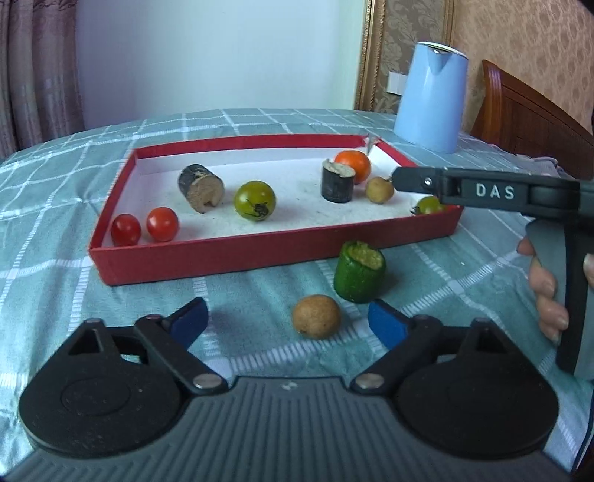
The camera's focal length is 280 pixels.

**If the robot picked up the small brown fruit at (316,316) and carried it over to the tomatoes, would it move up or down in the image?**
up

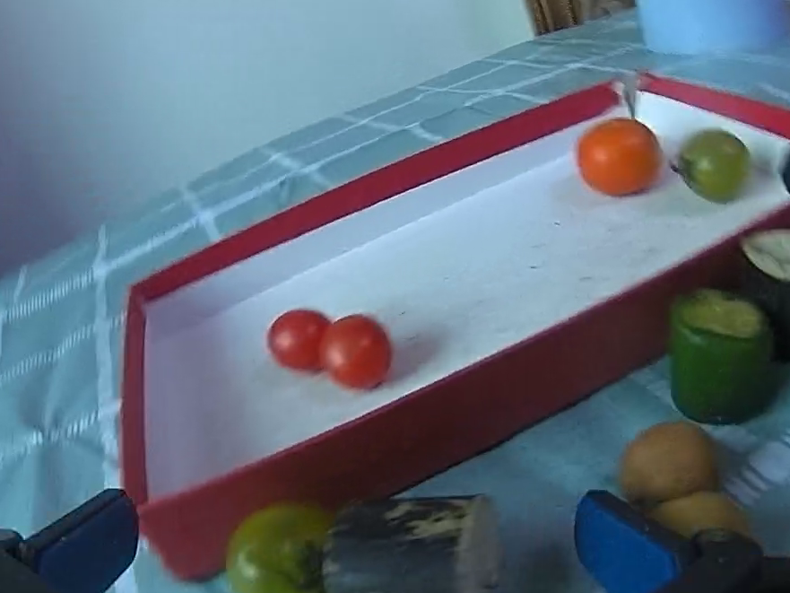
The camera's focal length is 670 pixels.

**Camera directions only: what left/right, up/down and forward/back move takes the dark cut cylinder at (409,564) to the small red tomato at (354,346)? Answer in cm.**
left 1.2 / up 4.5 / forward 9.8

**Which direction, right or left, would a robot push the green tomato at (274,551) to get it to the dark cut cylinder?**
right

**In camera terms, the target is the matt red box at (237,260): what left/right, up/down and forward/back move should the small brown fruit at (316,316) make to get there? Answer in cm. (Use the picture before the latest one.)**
left 4.7 / up 2.7 / forward 3.4

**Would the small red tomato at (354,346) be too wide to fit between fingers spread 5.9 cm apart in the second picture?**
no

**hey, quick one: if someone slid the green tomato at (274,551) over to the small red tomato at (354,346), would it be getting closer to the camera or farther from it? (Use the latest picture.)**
farther

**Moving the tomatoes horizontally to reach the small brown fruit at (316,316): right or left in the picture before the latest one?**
right

